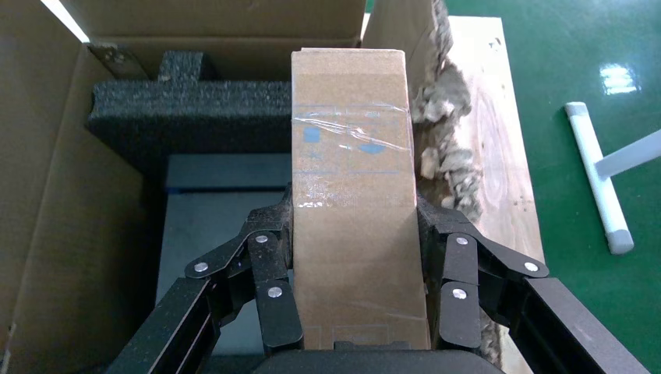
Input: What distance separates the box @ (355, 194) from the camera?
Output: ~5.7 inches
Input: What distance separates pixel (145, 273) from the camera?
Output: ~17.2 inches
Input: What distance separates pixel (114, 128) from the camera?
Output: ~13.3 inches
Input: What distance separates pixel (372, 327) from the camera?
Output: ~5.4 inches
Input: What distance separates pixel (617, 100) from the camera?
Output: ~48.5 inches
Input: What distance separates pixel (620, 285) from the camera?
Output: ~40.6 inches
